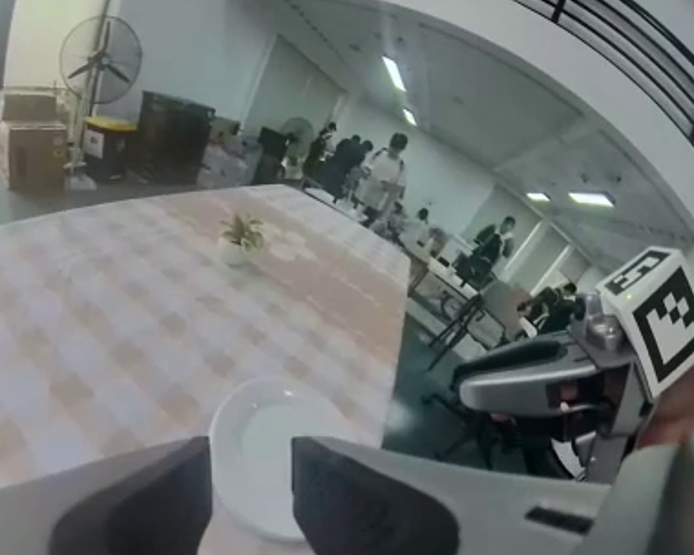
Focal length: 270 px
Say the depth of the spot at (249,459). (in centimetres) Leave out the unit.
19.5
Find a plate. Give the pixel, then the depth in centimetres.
(263,459), 20.4 centimetres
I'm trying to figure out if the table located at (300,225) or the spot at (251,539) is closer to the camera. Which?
spot at (251,539)
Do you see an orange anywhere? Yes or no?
no
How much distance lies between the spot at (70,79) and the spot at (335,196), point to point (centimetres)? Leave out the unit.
274.9
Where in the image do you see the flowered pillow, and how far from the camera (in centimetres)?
not in this picture
